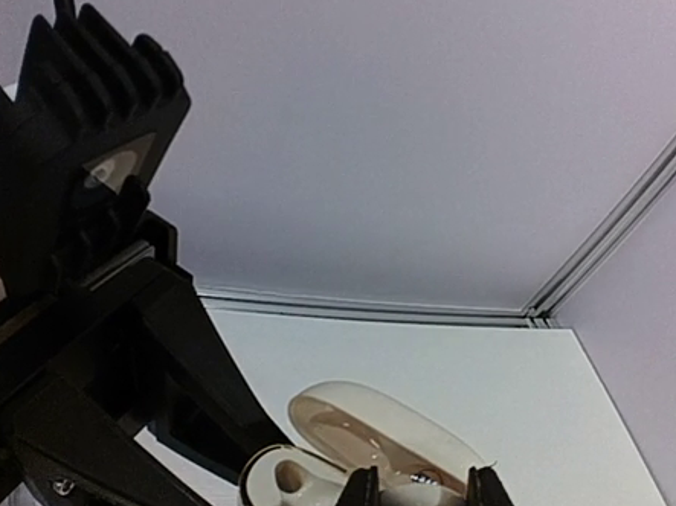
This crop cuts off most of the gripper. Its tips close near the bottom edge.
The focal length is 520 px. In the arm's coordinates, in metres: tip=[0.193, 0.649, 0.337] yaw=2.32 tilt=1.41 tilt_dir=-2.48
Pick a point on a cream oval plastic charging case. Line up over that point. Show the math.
Cream oval plastic charging case: at (357, 425)
Where the gripper would land: (422, 490)
Gap right in the image ≈ -0.012 m
Gap up in the image ≈ 0.015 m
Image right, in the arm's axes = (cos(yaw), sin(yaw)) = (cos(2.32), sin(2.32)) = (-0.681, 0.732)
Image up, in the arm's axes = (-sin(yaw), cos(yaw)) = (-0.732, -0.681)
Move = gap right · image right + gap up · image up = -0.012 · (-0.681, 0.732) + 0.015 · (-0.732, -0.681) = (-0.003, -0.019) m
Target = tip + move = (0.193, 0.649) + (-0.003, -0.019) = (0.190, 0.630) m
Length of the move = √((-0.003)² + (-0.019)²) = 0.019 m
Lined up before moving (within 0.02 m)? 0.019 < 0.02, so yes
